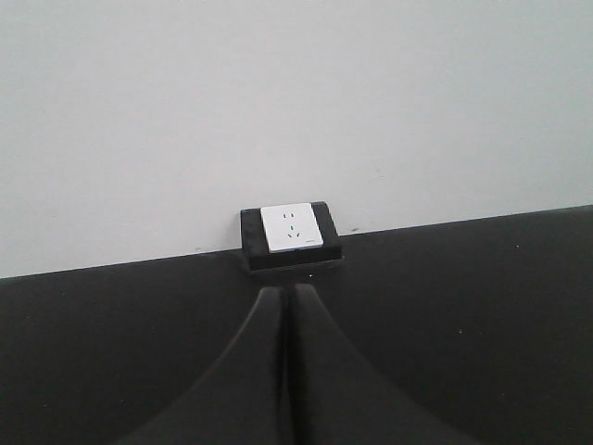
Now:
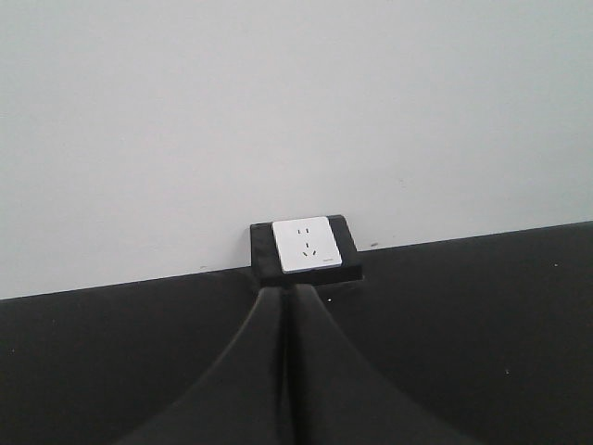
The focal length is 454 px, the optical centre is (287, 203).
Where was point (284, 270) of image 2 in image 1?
[271, 250]
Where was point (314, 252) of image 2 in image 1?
[298, 234]
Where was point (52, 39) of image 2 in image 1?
[59, 39]
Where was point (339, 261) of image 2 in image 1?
[320, 242]
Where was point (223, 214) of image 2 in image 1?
[215, 200]
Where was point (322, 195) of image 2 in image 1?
[306, 183]
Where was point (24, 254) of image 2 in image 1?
[32, 236]
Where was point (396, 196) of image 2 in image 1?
[374, 184]
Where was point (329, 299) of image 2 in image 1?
[310, 276]
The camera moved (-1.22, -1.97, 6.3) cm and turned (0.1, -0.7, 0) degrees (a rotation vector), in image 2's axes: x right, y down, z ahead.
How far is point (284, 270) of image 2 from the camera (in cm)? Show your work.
In image 1: (271, 250)
Lens distortion: small
With the camera's turn undone = (271, 250) rotated by (-0.1, 0.7, 0) degrees = (277, 251)
Disparity in y = 251 - 270 = -19 px
Pixels from centre = 251 - 203 = 48 px
Depth = (focal length * move down - pixels from centre * move ahead) / disparity = (454 * (-1.97) - 48 * 6.3) / (-19) = (-894.38 - 302.4) / (-19) = -1196.78 / (-19) = 63.0 cm
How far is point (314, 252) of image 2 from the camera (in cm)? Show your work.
In image 1: (298, 234)
Lens distortion: small
With the camera's turn undone = (298, 234) rotated by (-0.1, 0.7, 0) degrees = (304, 235)
Disparity in y = 235 - 252 = -17 px
Pixels from centre = 235 - 203 = 32 px
Depth = (focal length * move down - pixels from centre * move ahead) / disparity = (454 * (-1.97) - 32 * 6.3) / (-17) = (-894.38 - 201.6) / (-17) = -1095.98 / (-17) = 64.5 cm
